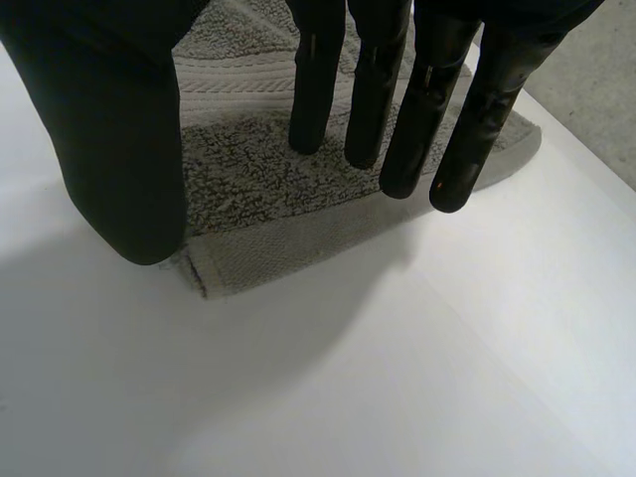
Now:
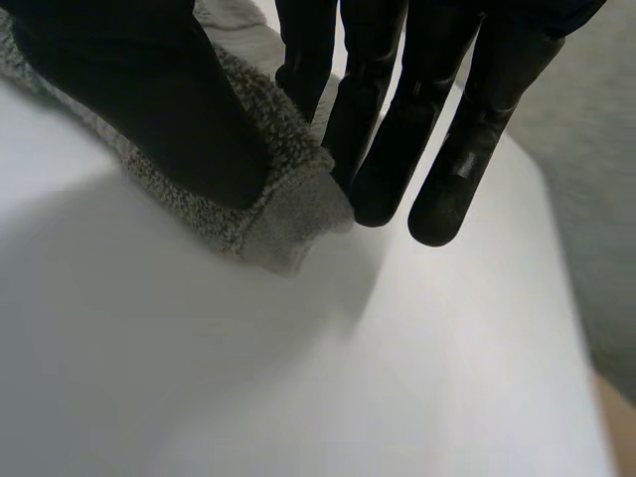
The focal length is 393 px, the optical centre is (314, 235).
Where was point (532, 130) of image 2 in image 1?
out of view
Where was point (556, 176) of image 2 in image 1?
out of view
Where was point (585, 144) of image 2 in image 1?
out of view
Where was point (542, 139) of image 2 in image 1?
out of view
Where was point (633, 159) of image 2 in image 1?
out of view
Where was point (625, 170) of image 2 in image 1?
out of view
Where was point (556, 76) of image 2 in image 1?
out of view
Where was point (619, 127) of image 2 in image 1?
out of view
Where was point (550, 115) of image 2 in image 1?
out of view
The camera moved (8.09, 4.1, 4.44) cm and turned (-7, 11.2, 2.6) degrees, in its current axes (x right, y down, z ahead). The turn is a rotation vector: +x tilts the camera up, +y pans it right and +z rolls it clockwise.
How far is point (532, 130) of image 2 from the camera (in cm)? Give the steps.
Match in image 1: out of view, so can't triangulate
Depth ≈ 57.7 cm
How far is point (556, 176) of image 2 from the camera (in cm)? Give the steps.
Match in image 1: out of view, so can't triangulate
Depth ≈ 59.3 cm
